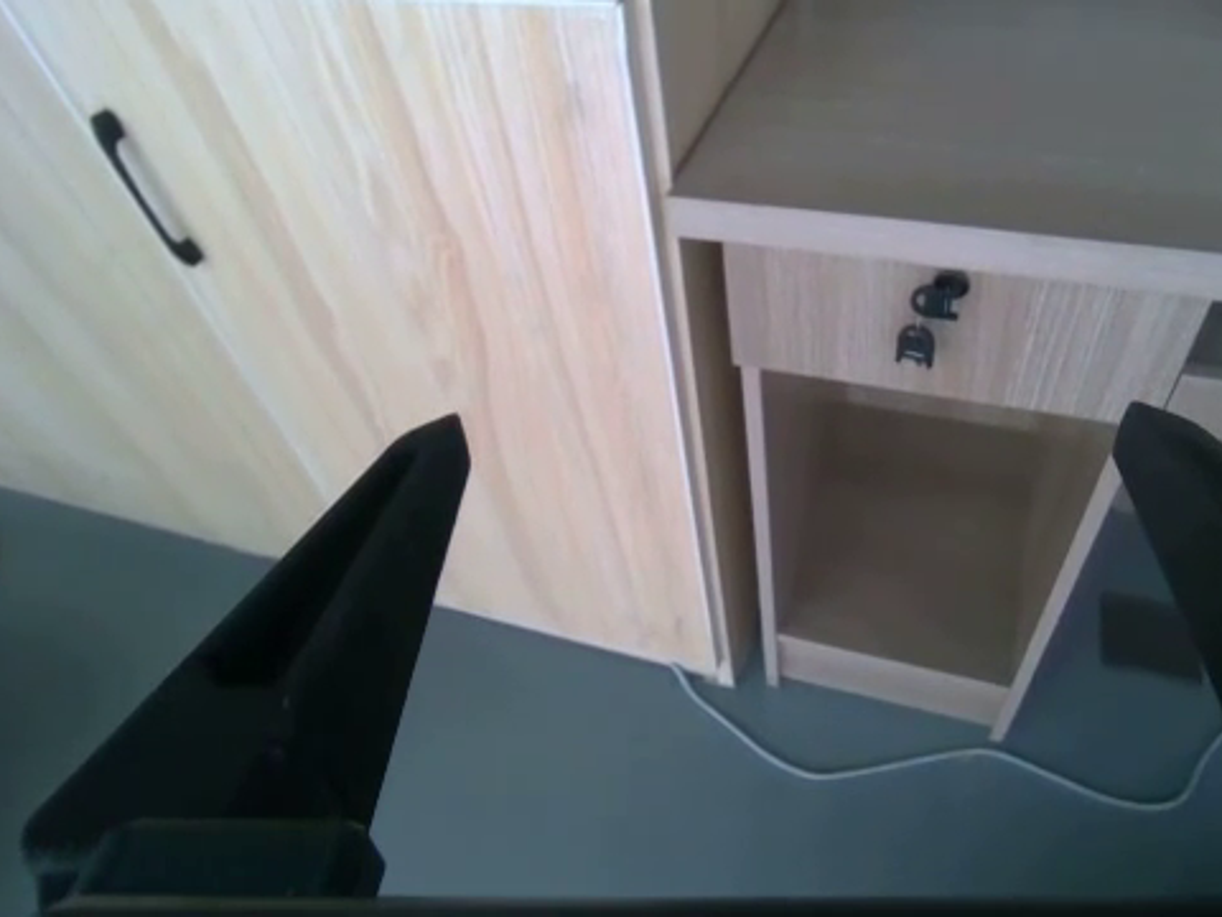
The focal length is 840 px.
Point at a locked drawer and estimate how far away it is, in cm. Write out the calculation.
Location: (1006, 342)
Opposite edges: (730, 307), (1182, 364)
Size in pixels = √((1182 - 730)² + (364 - 307)²) = 456 px
Physical size ≈ 28.9 cm
Distance = focal length × physical size / size in pixels = 840 × 28.9 / 456 = 53.2 cm
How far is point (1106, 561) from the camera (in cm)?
109.8
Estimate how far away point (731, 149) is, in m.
0.54
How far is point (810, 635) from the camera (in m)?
0.95
